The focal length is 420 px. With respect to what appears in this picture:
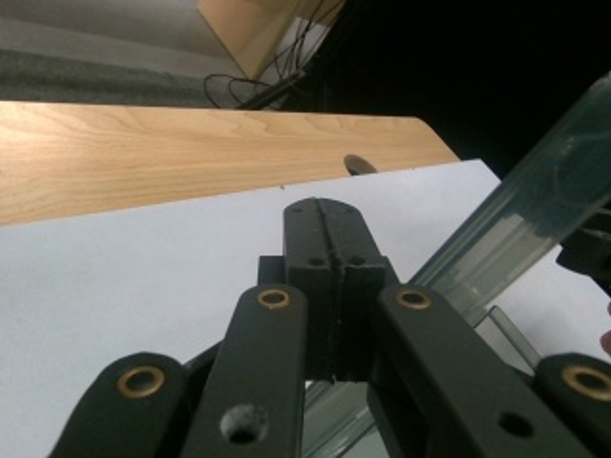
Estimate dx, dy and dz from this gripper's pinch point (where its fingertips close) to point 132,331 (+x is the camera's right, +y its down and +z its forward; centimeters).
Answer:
(-7.4, 4.1, 5.7)

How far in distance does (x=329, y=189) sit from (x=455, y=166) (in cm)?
25.0

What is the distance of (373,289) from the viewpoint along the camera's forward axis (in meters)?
0.083

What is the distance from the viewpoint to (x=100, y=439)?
4.7cm

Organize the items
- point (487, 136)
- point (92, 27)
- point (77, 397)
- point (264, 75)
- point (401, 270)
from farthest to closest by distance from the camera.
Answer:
point (264, 75)
point (92, 27)
point (487, 136)
point (401, 270)
point (77, 397)

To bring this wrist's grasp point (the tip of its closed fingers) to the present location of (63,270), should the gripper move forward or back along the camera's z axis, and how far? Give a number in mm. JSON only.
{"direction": "forward", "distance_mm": 56}

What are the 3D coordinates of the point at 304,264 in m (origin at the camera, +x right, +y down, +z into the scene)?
(0.000, 0.007, 0.086)

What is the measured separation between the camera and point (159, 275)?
0.634ft

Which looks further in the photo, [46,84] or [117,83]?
[117,83]

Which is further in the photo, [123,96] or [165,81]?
[165,81]

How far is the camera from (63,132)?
24.0cm

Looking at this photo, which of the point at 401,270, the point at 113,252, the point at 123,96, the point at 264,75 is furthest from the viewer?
the point at 264,75

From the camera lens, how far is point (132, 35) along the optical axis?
5.162 ft

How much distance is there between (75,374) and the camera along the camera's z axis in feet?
0.482

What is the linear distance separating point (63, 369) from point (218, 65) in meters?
1.834

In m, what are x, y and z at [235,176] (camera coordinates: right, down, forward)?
(-0.053, -0.039, 0.308)

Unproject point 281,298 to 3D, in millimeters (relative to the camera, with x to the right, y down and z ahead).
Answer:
(-5, 13, 76)

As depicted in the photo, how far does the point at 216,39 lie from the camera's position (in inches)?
75.90

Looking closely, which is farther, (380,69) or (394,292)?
(380,69)

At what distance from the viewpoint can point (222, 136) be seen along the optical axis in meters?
0.327

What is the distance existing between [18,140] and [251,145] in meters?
0.170

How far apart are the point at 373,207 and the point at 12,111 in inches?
10.26

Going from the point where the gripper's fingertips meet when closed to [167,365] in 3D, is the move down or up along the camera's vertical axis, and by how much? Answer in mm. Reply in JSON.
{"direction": "down", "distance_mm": 18}

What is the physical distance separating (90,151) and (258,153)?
0.447ft

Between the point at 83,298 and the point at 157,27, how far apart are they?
1.852 metres

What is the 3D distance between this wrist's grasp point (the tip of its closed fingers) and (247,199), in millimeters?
157

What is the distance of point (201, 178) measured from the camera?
0.285m
